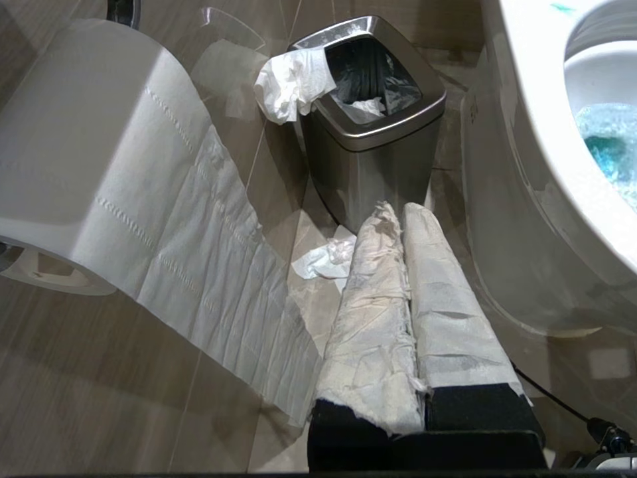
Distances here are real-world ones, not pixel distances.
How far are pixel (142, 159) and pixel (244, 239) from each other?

130 millimetres or so.

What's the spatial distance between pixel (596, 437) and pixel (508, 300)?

Straight line: 265 millimetres.

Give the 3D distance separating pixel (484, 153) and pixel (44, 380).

Roughly 694 millimetres.

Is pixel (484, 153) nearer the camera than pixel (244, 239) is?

nope

